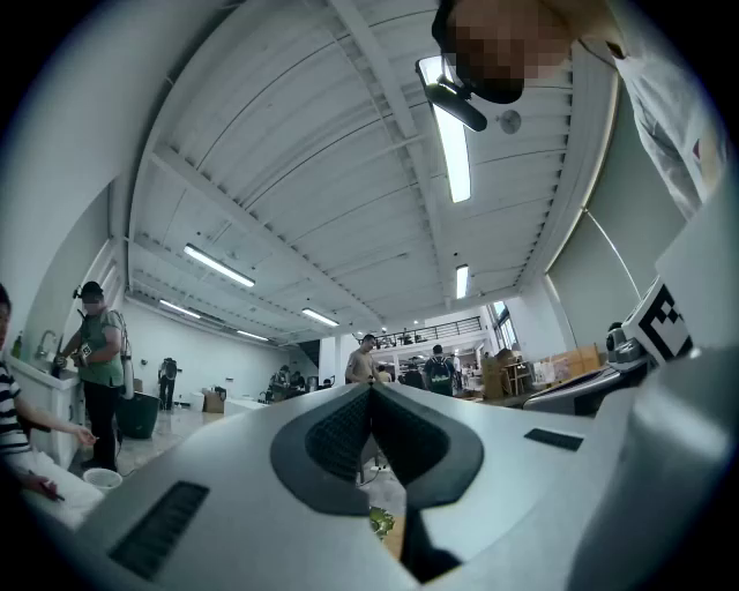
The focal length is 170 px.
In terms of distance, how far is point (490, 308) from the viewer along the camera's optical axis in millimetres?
6530

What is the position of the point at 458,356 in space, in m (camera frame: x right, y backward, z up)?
(3.974, -6.930, -2.566)

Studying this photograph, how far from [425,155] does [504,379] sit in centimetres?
519.5

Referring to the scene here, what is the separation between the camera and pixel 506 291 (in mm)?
3794

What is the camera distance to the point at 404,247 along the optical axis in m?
2.503

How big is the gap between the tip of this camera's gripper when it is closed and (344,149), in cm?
180.5

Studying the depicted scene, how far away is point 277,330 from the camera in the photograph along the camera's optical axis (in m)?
5.452

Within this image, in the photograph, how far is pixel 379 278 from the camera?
324.2 cm

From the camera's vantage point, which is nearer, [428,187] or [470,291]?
[428,187]

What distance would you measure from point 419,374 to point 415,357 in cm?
266.4

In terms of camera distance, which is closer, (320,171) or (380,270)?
(320,171)

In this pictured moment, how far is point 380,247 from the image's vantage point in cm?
247.6

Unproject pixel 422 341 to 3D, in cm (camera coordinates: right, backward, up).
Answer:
(223.8, -696.2, -181.1)

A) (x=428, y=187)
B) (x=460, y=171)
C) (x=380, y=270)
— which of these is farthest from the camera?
(x=380, y=270)

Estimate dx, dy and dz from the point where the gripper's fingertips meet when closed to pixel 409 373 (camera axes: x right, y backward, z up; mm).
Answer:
(1151, -4508, -2085)

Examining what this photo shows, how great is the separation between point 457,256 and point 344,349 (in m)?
4.356

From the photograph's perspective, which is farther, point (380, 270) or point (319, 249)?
point (380, 270)

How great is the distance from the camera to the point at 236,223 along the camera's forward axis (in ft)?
5.309

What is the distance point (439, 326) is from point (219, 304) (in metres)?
7.647

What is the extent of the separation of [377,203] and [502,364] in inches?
205.02

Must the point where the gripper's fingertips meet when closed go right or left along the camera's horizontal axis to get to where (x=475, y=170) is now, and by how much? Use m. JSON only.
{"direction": "right", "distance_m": 1.105}

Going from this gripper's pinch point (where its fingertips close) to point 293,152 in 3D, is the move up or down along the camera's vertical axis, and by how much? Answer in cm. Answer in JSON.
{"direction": "up", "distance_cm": 137.0}

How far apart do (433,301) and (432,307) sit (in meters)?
0.287

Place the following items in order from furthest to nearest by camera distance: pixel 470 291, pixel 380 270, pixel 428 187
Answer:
1. pixel 470 291
2. pixel 380 270
3. pixel 428 187

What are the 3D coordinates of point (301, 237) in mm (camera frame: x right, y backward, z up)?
(-883, -2182, 809)

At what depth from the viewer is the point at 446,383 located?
2.823m

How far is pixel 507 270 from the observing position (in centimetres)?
314.4
